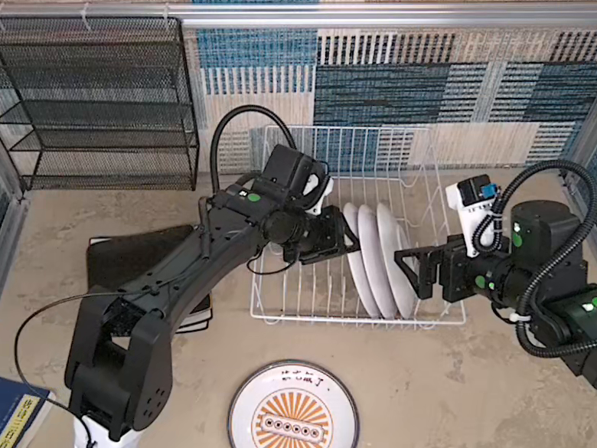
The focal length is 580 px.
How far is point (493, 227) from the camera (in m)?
0.680
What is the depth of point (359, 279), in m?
0.887
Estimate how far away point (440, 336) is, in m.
0.982
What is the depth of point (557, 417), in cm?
89.6
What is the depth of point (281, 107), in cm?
114.5
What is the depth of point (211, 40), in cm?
102.5
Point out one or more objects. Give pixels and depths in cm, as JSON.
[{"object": "black mesh shelf rack", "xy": [76, 102], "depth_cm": 111.2}]
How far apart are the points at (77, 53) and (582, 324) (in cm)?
90.6
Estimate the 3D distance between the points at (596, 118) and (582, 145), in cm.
8.0
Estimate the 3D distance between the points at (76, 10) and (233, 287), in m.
0.534
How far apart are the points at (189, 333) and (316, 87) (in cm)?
51.6
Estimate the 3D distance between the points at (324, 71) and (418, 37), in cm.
17.6
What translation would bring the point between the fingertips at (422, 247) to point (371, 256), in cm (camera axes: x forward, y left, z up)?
10.2, 5.3, -1.6
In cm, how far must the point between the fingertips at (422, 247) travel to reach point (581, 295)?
24.4
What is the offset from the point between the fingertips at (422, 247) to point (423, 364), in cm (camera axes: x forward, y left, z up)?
16.8, -4.4, -19.7
